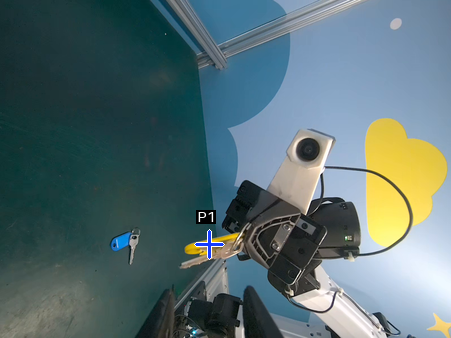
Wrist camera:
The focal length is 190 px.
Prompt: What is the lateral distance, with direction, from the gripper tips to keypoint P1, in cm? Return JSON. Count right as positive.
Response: {"right_cm": 0.2}

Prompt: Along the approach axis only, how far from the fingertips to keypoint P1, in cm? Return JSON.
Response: {"answer_cm": 6.0}

